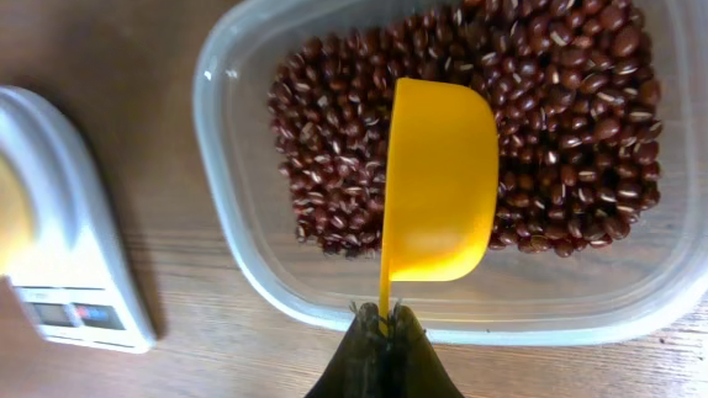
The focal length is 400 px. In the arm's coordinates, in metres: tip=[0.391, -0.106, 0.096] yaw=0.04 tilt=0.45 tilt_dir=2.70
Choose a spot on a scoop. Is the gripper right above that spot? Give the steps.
Scoop: at (442, 164)
Spot straight below the gripper: (414, 292)
Gap right in the image ≈ 0.006 m
Gap up in the image ≈ 0.036 m
Image right, in the arm's axes = (cos(yaw), sin(yaw)) = (cos(0.04), sin(0.04)) = (0.999, 0.040)
Image up, in the arm's axes = (-sin(yaw), cos(yaw)) = (-0.040, 0.999)
Move = gap right × image right + gap up × image up = 0.006 × (0.999, 0.040) + 0.036 × (-0.040, 0.999) = (0.005, 0.036) m
Goal = tip + move = (0.391, -0.106) + (0.005, 0.036) = (0.396, -0.070) m
Length of the move = √(0.005² + 0.036²) = 0.036 m
Lined up (within 0.02 m)? 0.036 ≥ 0.02, so no
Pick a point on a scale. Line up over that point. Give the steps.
Scale: at (67, 270)
Spot straight below the gripper: (414, 292)
Gap right in the image ≈ -0.318 m
Gap up in the image ≈ -0.087 m (measured parallel to the ground, though from here the point appears above the landing spot)
Image right, in the arm's axes = (cos(yaw), sin(yaw)) = (cos(0.04), sin(0.04)) = (0.999, 0.040)
Image up, in the arm's axes = (-sin(yaw), cos(yaw)) = (-0.040, 0.999)
Move = gap right × image right + gap up × image up = -0.318 × (0.999, 0.040) + (-0.087) × (-0.040, 0.999) = (-0.314, -0.100) m
Goal = tip + move = (0.391, -0.106) + (-0.314, -0.100) = (0.077, -0.206) m
Length of the move = √((-0.314)² + (-0.100)²) = 0.330 m
Lined up to begin with (within 0.02 m)? 0.330 ≥ 0.02, so no
